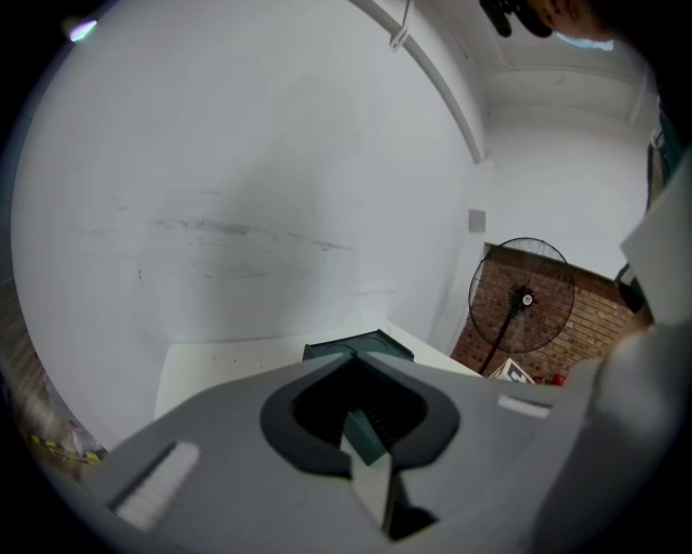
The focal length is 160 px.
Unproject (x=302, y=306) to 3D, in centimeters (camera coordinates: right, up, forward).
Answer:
(-13.2, -8.9, 46.4)

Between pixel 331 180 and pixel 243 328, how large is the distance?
45.9 cm

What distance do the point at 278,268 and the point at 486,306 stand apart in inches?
70.20

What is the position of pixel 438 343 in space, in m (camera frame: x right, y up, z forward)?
(0.890, -0.657, 1.409)

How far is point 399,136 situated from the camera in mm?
496

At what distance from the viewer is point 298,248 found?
412mm

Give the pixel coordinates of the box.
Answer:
[357,350]

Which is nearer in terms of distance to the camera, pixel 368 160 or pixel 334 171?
pixel 334 171

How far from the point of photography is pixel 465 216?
1.118 meters

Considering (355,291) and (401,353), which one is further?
(355,291)

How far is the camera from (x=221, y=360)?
0.292 m

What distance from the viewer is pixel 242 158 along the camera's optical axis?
268mm

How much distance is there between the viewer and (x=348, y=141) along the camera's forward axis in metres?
0.394

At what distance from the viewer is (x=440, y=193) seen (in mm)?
775

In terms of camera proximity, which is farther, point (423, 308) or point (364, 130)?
point (423, 308)

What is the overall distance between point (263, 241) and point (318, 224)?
151mm

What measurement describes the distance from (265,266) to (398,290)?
1.923 feet

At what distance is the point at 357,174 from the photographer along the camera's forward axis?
0.447 meters
